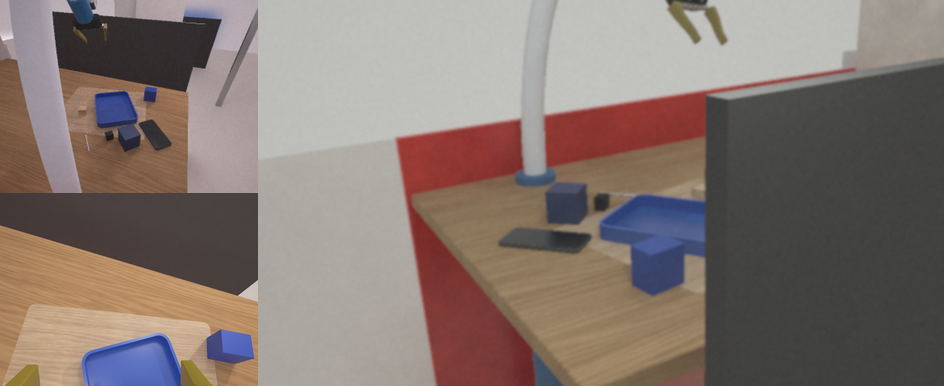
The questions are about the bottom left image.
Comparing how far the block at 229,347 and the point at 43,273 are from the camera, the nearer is the block at 229,347.
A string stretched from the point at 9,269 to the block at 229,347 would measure 495 mm.
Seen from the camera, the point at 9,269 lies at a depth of 469 mm.
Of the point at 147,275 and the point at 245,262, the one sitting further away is the point at 245,262.
